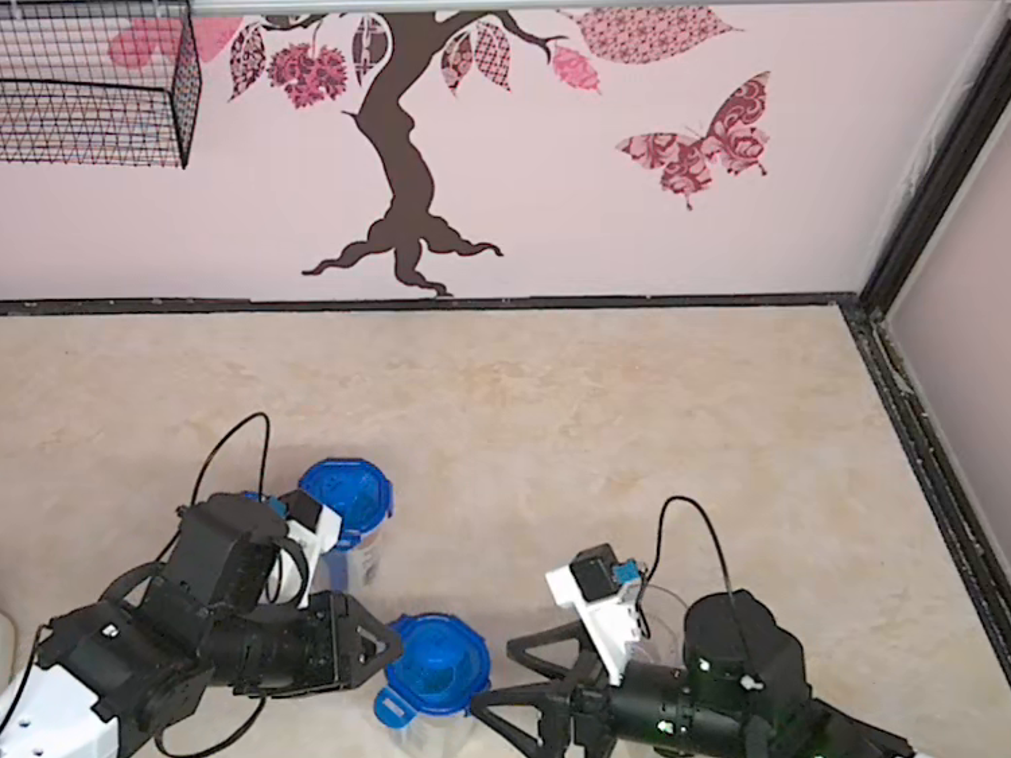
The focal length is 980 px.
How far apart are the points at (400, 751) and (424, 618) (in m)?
0.148
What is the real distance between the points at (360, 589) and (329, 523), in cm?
21.8
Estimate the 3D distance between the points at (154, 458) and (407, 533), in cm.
30.0
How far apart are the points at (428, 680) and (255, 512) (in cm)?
23.6
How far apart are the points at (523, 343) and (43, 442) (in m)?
0.579
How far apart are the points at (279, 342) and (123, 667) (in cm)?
69.6
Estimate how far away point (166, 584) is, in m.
0.609
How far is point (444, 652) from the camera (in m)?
0.790
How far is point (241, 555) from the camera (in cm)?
60.7
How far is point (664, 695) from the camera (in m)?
0.683
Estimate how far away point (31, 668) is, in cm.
53.1
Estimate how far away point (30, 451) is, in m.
1.102
